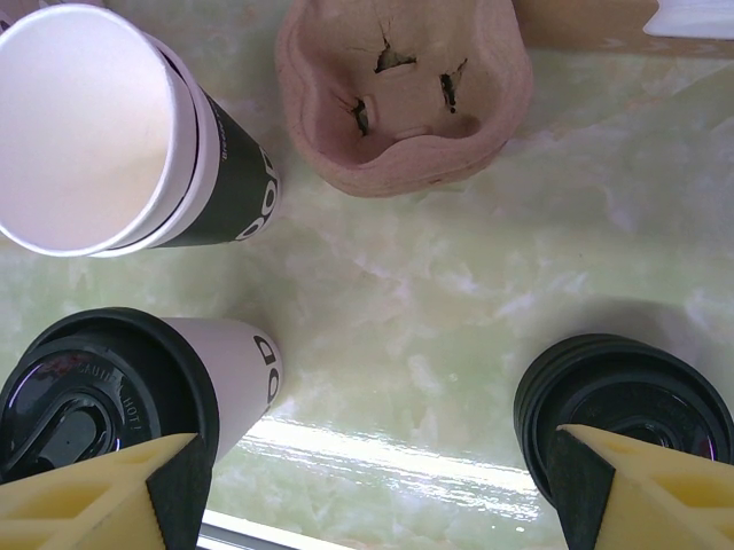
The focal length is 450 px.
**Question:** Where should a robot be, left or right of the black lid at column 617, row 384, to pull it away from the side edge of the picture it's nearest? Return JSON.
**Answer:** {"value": "left"}

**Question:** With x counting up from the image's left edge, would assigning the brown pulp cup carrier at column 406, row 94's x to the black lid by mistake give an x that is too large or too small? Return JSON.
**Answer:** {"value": "too small"}

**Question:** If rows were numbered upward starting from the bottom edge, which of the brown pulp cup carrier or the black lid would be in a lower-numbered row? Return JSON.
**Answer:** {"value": "the black lid"}

